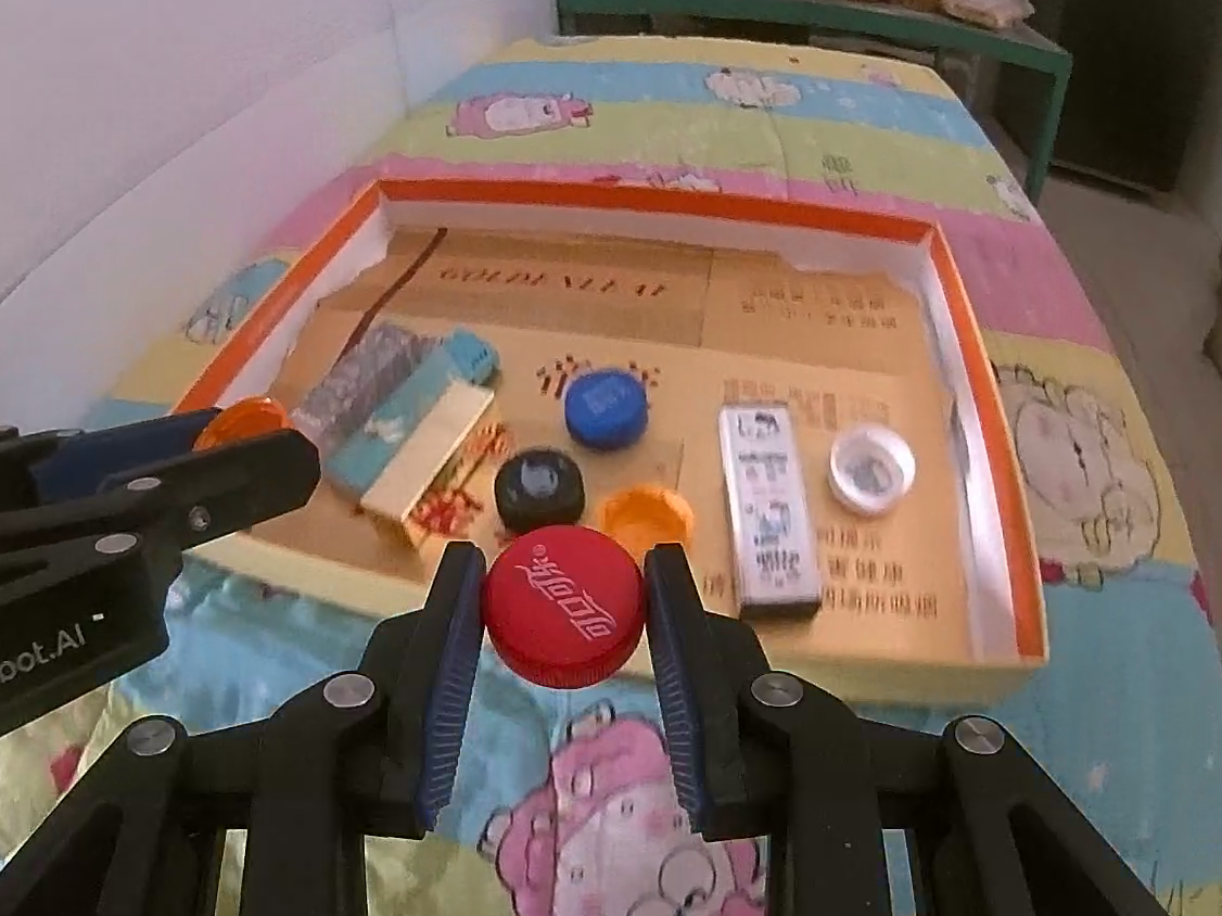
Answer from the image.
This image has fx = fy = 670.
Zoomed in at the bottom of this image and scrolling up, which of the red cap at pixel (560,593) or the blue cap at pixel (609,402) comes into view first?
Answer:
The red cap.
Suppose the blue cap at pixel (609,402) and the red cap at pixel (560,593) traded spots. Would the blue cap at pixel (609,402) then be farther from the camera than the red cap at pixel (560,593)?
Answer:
No.
